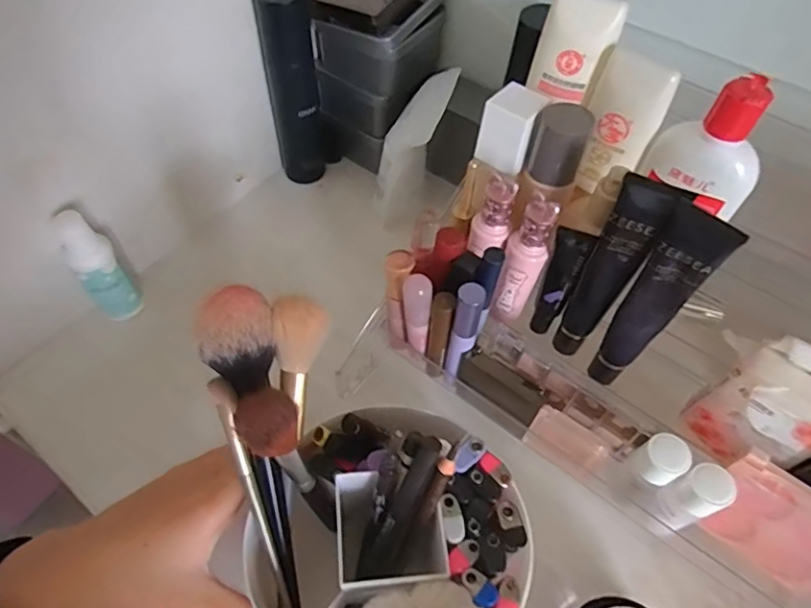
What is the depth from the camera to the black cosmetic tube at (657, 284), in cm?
30.9
